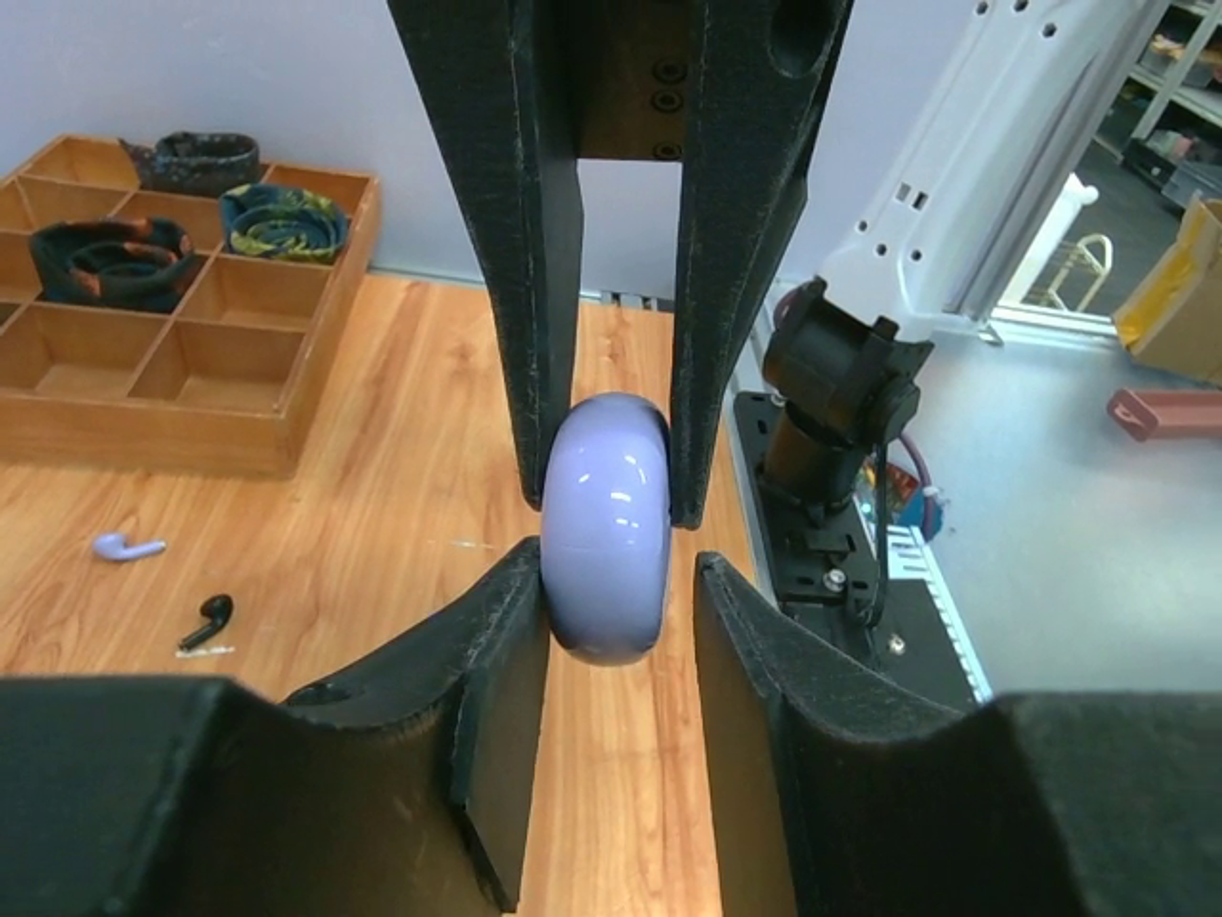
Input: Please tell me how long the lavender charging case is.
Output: 4.5 cm
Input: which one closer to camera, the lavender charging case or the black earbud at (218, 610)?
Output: The lavender charging case
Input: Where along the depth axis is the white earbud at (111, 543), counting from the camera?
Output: 38.8 cm
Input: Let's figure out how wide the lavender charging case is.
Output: 2.0 cm
